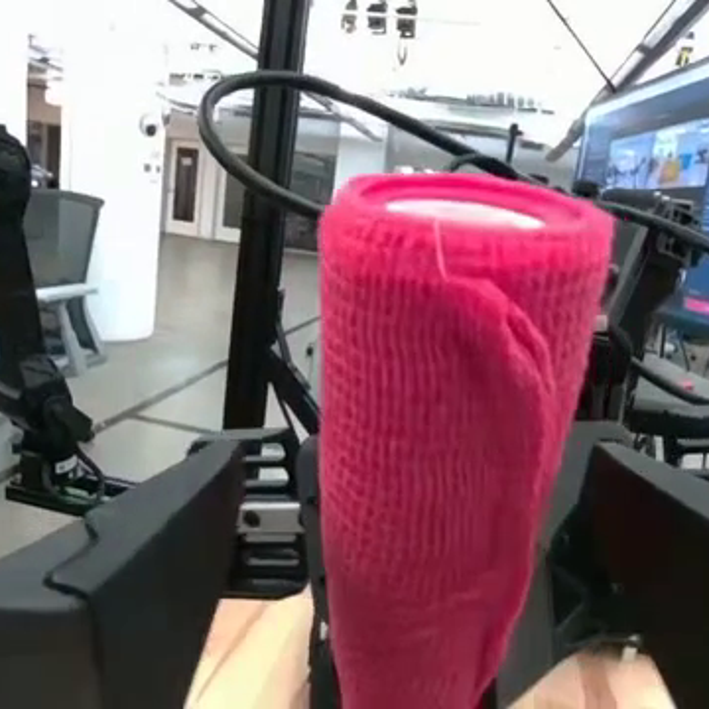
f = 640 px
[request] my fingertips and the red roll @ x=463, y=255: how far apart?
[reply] 47 mm
